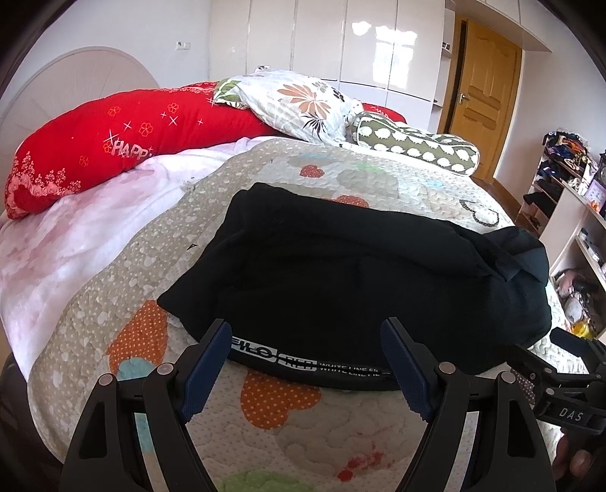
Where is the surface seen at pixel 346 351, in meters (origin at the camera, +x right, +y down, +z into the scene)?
(0.035, 0.077, 0.188)

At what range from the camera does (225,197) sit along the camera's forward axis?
14.89 inches

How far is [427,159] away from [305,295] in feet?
2.050

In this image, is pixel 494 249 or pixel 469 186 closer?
pixel 494 249

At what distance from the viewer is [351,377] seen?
0.556 feet

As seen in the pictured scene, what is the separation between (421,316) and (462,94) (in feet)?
9.063

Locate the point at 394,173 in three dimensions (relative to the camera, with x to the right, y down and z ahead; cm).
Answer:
(21.7, -21.2, 51.2)

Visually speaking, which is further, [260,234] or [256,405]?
[260,234]

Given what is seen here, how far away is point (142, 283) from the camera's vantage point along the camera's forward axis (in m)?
0.228

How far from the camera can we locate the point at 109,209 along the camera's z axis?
357mm

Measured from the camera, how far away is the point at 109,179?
478 mm

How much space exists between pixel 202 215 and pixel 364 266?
248 millimetres

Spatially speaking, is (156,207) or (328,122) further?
(328,122)

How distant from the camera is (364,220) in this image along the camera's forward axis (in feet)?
0.871

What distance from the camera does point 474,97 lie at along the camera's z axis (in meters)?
1.558

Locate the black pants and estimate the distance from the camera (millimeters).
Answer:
[341,265], 257 millimeters

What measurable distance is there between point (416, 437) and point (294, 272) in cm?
19.7

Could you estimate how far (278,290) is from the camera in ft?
0.728
